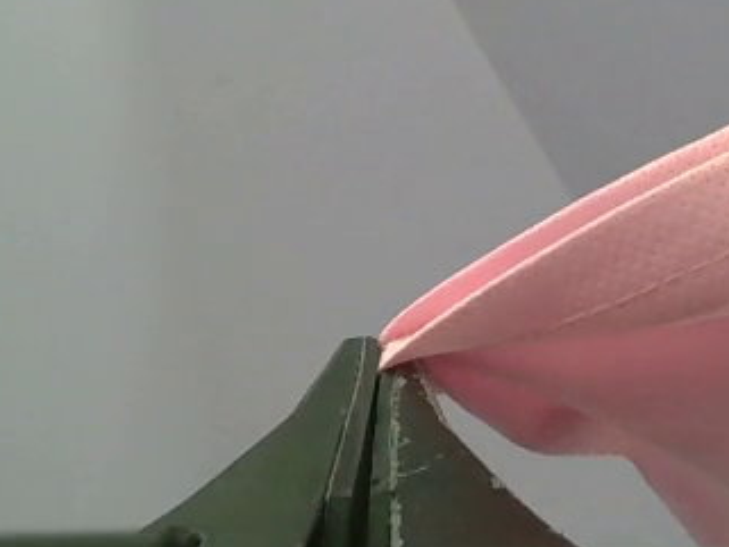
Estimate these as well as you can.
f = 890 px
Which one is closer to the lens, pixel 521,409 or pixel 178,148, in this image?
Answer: pixel 521,409
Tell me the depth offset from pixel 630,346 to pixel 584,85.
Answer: ~19.4 inches
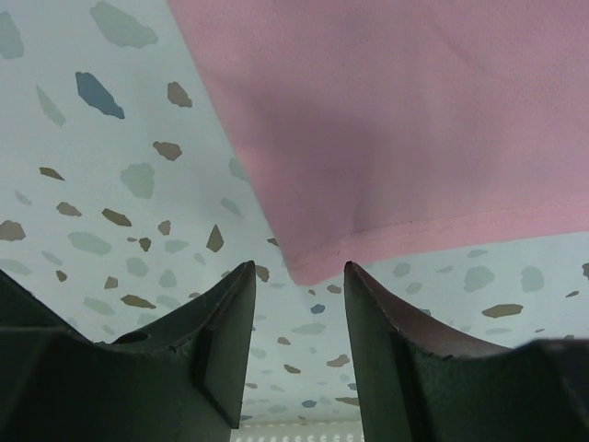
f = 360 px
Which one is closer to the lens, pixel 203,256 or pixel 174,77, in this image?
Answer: pixel 174,77
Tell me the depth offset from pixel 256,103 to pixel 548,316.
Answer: ~2.8 inches
